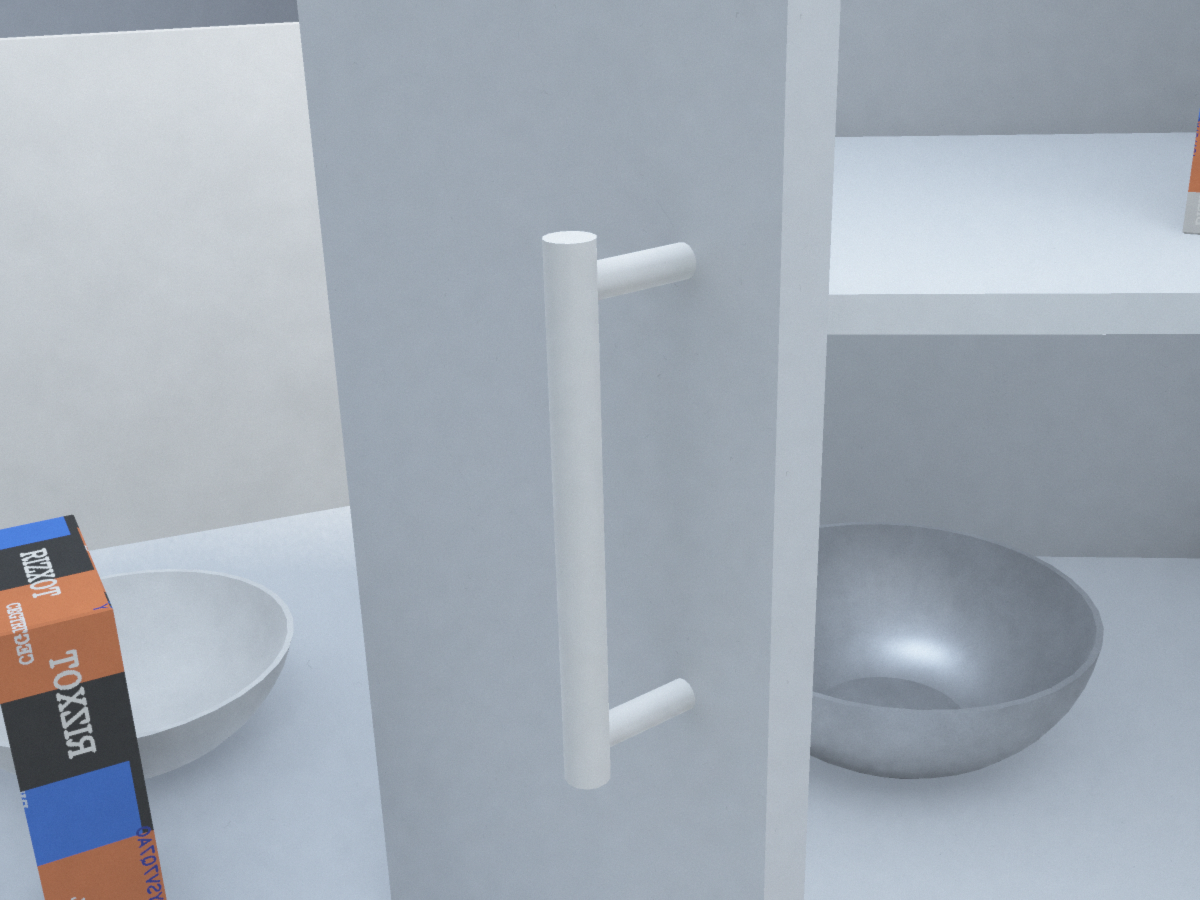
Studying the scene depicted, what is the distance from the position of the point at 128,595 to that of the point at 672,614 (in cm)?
48.2

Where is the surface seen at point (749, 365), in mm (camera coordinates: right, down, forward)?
(31, -18, 278)

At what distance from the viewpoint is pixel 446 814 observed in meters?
0.461

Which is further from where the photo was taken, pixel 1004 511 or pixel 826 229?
pixel 1004 511

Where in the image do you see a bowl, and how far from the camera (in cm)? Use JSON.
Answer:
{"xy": [941, 649], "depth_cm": 67.3}

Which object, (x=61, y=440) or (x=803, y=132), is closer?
(x=803, y=132)

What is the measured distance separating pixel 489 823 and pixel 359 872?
160 millimetres

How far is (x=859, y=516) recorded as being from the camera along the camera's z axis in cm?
79.1

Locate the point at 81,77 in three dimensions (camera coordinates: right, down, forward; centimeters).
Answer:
(-38.0, -27.3, 98.4)

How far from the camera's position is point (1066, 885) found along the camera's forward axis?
0.531 m

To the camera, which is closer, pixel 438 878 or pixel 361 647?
pixel 438 878

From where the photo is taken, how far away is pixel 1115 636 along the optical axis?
27.80 inches

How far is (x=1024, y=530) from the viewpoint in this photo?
2.582 feet

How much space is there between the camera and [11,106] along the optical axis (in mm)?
974

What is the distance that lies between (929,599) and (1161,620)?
13.8cm

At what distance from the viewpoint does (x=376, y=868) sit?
0.571 m

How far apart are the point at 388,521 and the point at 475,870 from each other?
12.3 cm

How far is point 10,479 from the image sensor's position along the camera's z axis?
1065mm
